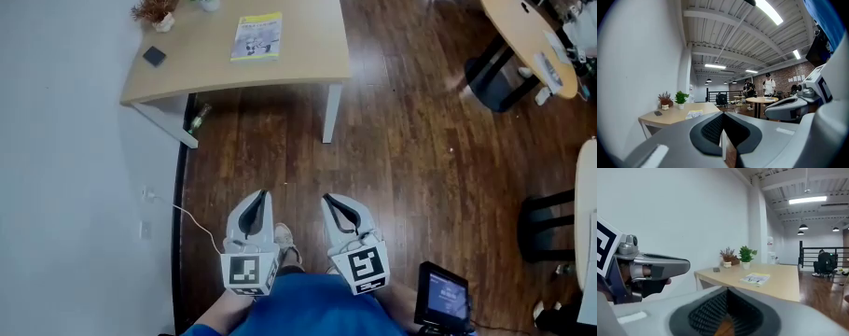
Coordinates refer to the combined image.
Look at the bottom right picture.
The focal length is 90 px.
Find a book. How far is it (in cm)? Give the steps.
Pixel: (755, 280)
Endpoints: (743, 278), (766, 280)
Size in pixels = √((766 - 743)² + (280 - 278)²) = 23 px
Real size ≈ 19.5 cm
Distance from the camera = focal length × real size / size in pixels = 90 × 19.5 / 23 = 76.3 cm
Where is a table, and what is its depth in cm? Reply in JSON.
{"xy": [782, 286], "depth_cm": 57.1}
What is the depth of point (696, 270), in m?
1.032
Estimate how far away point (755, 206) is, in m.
2.181
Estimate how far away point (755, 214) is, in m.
2.162
